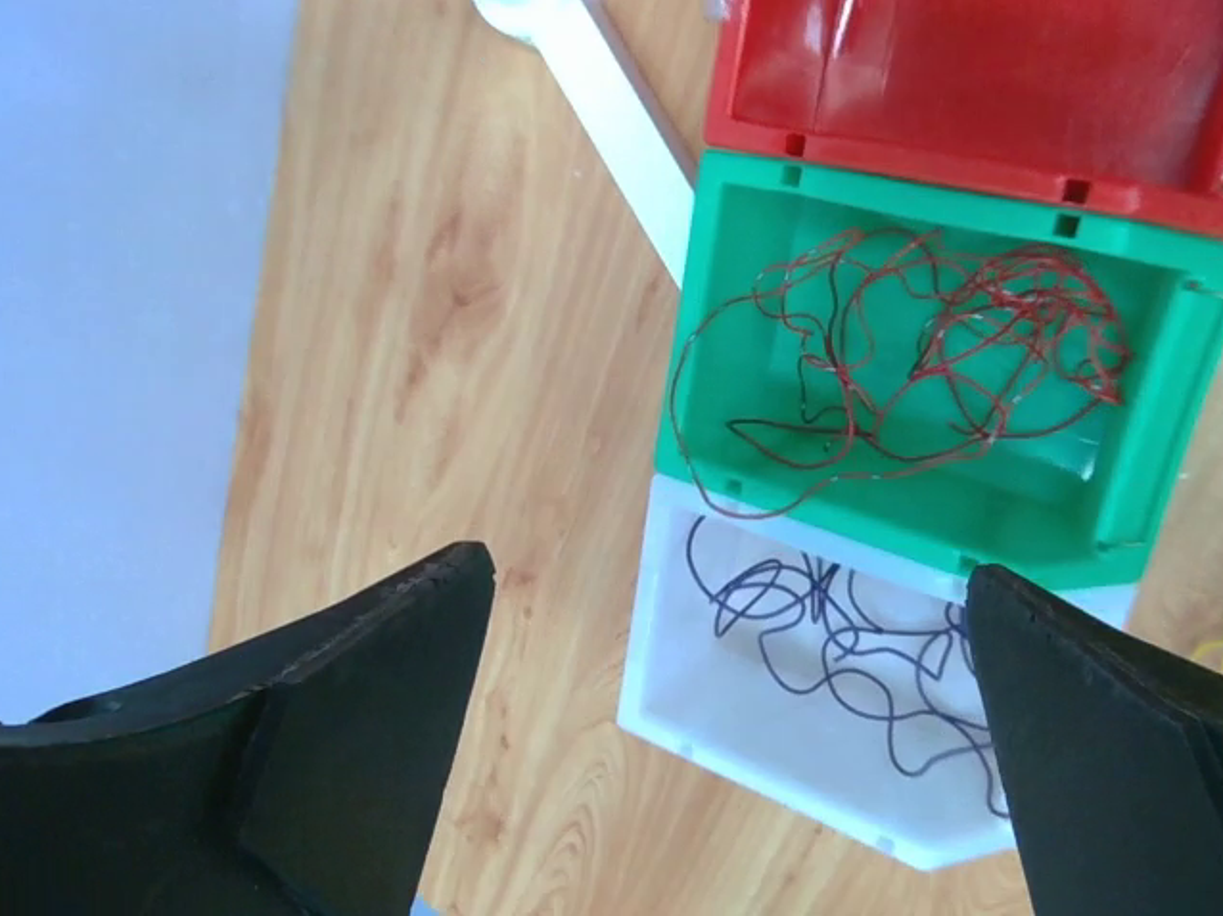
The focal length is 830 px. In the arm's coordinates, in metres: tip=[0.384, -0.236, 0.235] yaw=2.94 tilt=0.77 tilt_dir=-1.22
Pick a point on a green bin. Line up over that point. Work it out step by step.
Green bin: at (1172, 428)
Going straight down, the gripper lands at: (973, 400)
Gap right in the picture ≈ 0.072 m
Gap up in the picture ≈ 0.000 m
Picture right, in the arm's axes = (cos(yaw), sin(yaw)) = (cos(2.94), sin(2.94)) = (-0.980, 0.200)
Picture up, in the arm's axes = (-sin(yaw), cos(yaw)) = (-0.200, -0.980)
Move = gap right * picture right + gap up * picture up = 0.072 * (-0.980, 0.200) + 0.000 * (-0.200, -0.980) = (-0.071, 0.014) m
New position = tip + move = (0.384, -0.236) + (-0.071, 0.014) = (0.313, -0.222) m
Distance to move = sqrt((-0.071)^2 + 0.014^2) = 0.072 m
Lined up already (within 0.02 m)? 0.072 >= 0.02, so no
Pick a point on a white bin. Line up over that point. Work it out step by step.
White bin: at (696, 706)
Going straight down, the gripper lands at: (973, 400)
Gap right in the picture ≈ -0.096 m
Gap up in the picture ≈ -0.134 m
Picture right, in the arm's axes = (cos(yaw), sin(yaw)) = (cos(2.94), sin(2.94)) = (-0.980, 0.200)
Picture up, in the arm's axes = (-sin(yaw), cos(yaw)) = (-0.200, -0.980)
Move = gap right * picture right + gap up * picture up = -0.096 * (-0.980, 0.200) + (-0.134) * (-0.200, -0.980) = (0.121, 0.112) m
New position = tip + move = (0.384, -0.236) + (0.121, 0.112) = (0.505, -0.124) m
Distance to move = sqrt(0.121^2 + 0.112^2) = 0.165 m
Lined up already (within 0.02 m)? 0.165 >= 0.02, so no
